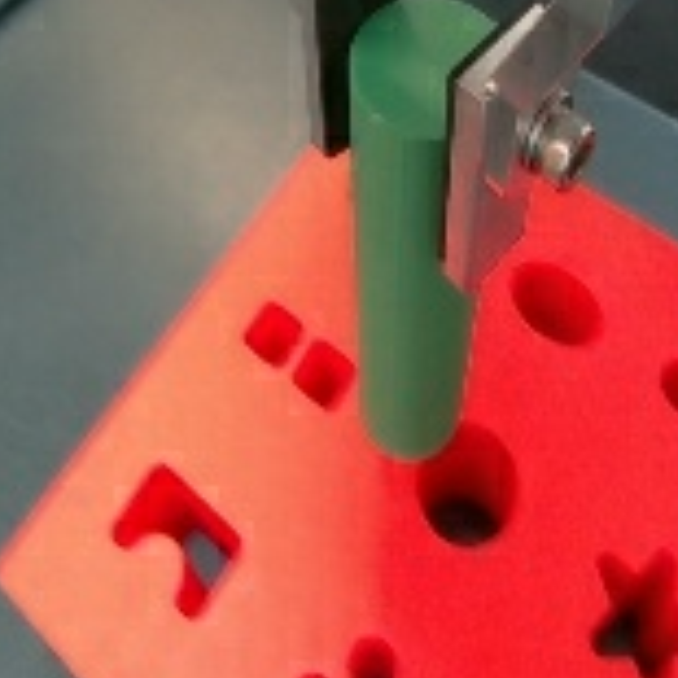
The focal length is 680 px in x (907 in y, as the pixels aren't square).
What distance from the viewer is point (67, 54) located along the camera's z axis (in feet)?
1.410

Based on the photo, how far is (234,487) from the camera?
9.71 inches

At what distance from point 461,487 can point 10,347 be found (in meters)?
0.224

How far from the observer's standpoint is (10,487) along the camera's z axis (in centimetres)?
31.2

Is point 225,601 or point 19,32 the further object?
point 19,32

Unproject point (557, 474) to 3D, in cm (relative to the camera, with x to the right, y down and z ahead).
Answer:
(7.7, 3.6, 23.7)

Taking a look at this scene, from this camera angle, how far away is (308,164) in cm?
30.6

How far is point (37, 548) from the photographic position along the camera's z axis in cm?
24.4

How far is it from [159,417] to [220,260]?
0.108 meters

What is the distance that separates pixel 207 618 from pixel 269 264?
10.9 centimetres

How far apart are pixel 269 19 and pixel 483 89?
0.352 m

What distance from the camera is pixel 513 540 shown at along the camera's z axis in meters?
0.229

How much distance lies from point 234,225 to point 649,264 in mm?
206

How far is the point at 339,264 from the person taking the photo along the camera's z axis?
283 millimetres

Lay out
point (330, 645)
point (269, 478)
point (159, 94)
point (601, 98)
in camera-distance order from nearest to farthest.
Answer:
point (330, 645), point (269, 478), point (601, 98), point (159, 94)

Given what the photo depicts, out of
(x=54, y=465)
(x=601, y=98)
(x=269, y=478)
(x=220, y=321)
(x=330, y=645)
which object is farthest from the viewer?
(x=601, y=98)

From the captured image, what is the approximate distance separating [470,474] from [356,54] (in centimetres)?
16.6

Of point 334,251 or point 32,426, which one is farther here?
point 32,426

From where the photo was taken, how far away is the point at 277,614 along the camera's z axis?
227 mm

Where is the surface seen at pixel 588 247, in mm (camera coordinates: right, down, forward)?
(103, -29, 276)

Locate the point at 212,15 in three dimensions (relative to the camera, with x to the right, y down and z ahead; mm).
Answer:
(-81, -156, 437)

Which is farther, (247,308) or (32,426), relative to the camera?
(32,426)

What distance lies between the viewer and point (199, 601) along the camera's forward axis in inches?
9.85
